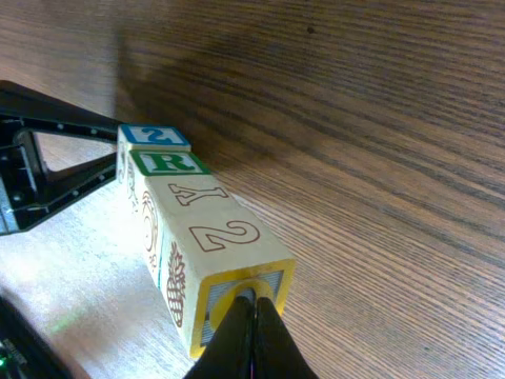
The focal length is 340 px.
Q: In the wrist camera image, does the gripper need to move up or down to point straight at the block at (225,257)?
A: Up.
